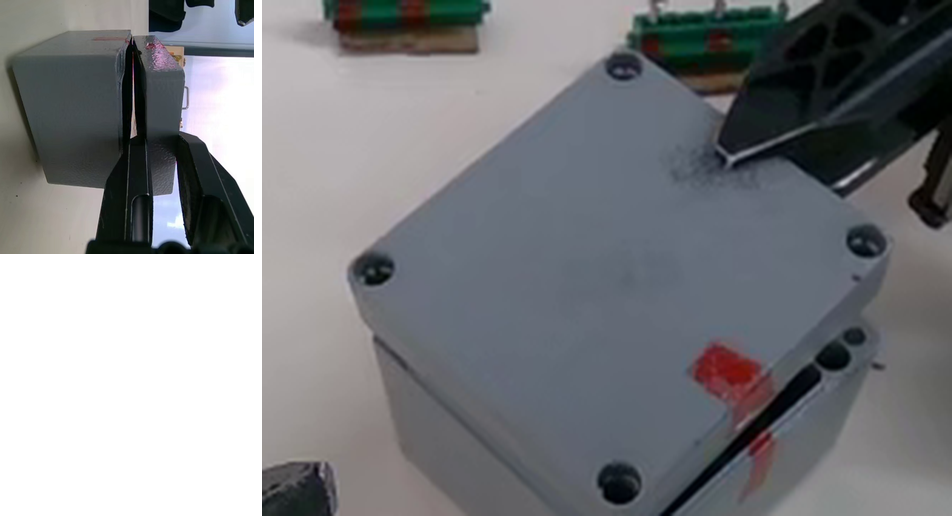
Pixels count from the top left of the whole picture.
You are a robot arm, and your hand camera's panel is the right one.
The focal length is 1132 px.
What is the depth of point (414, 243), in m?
0.21
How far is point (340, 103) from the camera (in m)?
0.33
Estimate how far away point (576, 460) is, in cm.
18.7
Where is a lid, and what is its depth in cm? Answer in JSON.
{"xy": [616, 275], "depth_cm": 20.4}
